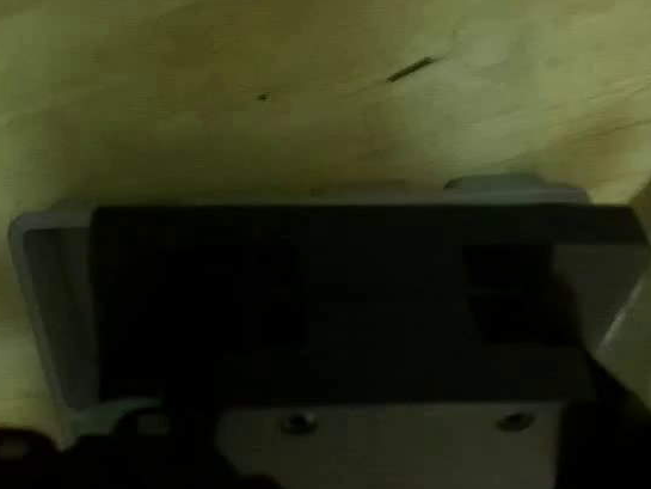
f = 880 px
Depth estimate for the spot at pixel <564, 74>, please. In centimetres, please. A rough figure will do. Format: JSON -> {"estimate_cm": 40}
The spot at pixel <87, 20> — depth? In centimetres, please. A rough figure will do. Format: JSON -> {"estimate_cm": 39}
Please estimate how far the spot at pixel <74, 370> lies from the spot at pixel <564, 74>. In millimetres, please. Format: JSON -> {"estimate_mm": 272}
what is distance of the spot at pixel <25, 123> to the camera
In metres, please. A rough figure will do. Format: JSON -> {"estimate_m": 0.41}
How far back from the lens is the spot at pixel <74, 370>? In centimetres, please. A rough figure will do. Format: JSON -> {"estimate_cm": 44}
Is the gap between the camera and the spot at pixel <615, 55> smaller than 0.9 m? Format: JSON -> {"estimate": true}
